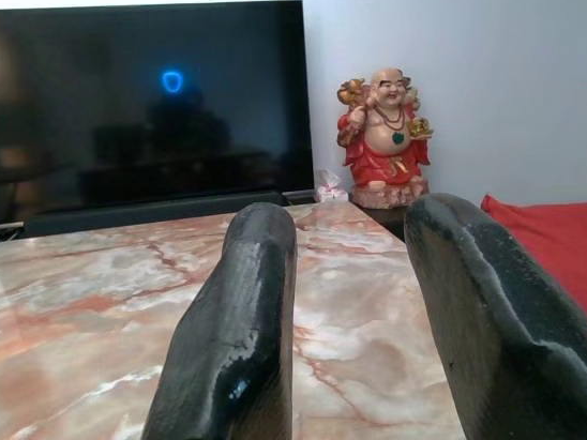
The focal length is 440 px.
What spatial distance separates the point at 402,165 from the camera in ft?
4.836

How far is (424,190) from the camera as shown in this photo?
1505 millimetres

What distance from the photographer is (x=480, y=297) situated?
0.063 meters

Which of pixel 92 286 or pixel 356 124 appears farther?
pixel 356 124

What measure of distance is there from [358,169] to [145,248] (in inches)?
36.91

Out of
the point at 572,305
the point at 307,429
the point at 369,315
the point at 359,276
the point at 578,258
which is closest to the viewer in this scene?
the point at 572,305

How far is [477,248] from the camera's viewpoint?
0.069 m

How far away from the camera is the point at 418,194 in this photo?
1471mm

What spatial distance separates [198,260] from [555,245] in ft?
2.264

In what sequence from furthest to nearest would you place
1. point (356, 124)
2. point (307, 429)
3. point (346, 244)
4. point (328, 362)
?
point (356, 124) > point (346, 244) > point (328, 362) > point (307, 429)

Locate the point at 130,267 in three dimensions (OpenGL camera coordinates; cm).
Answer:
(-23.5, -6.8, -62.1)

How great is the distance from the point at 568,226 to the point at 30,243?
1.057 m

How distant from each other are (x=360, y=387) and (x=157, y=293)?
0.966 feet

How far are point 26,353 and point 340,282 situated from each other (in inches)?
12.93

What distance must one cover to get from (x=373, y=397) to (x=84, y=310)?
0.350 meters

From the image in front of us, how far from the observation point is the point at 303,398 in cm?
31.2

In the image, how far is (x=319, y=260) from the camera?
575mm

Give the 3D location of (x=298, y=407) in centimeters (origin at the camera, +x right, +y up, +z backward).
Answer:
(0.3, -13.4, -30.4)

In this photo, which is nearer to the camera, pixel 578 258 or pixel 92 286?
pixel 92 286

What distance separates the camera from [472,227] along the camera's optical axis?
0.244ft

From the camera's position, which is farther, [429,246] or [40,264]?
[40,264]

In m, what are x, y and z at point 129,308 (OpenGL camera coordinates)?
(-0.185, -0.100, -0.485)

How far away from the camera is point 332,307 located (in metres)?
0.442
